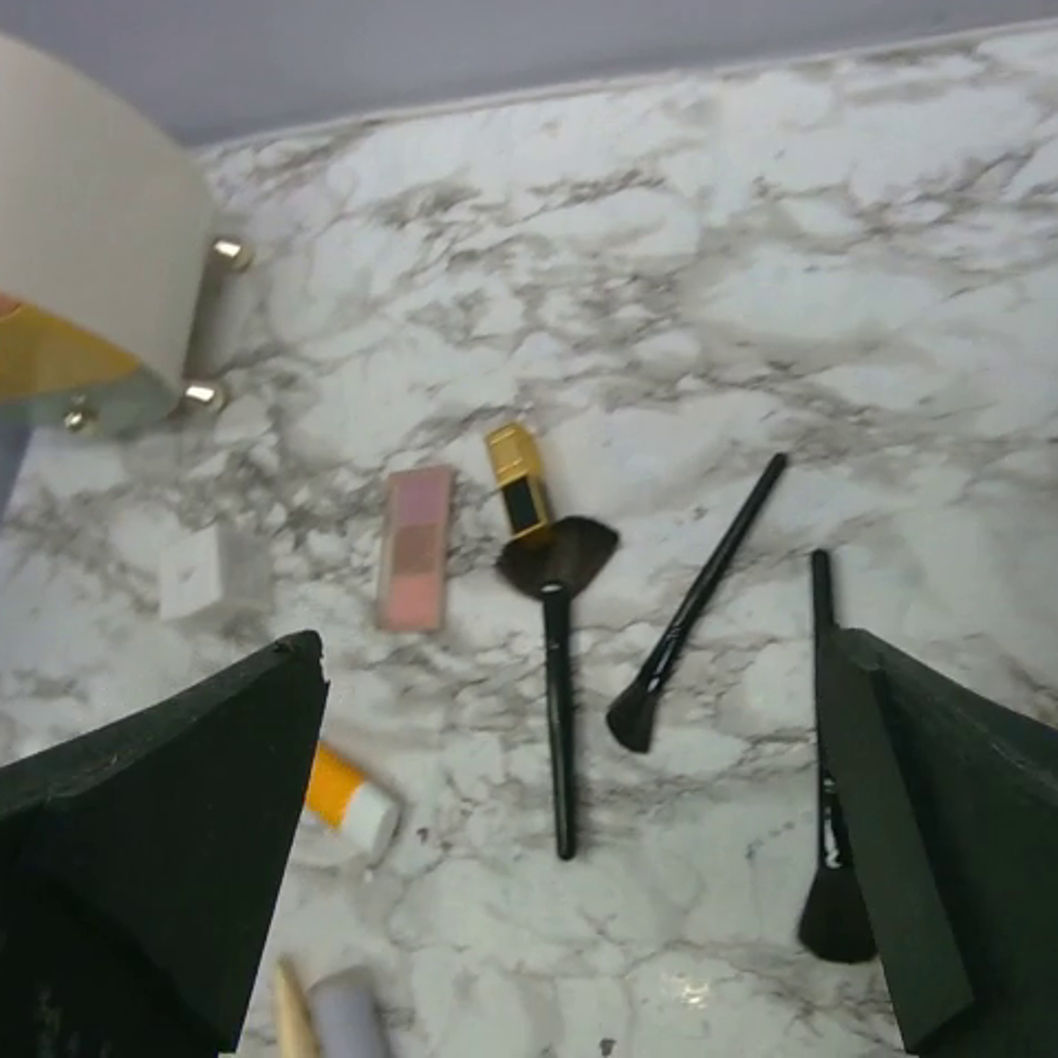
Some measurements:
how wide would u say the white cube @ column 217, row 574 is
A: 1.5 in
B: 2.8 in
B
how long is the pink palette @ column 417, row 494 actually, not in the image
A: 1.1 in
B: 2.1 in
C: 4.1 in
C
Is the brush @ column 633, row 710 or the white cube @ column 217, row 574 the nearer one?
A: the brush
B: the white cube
A
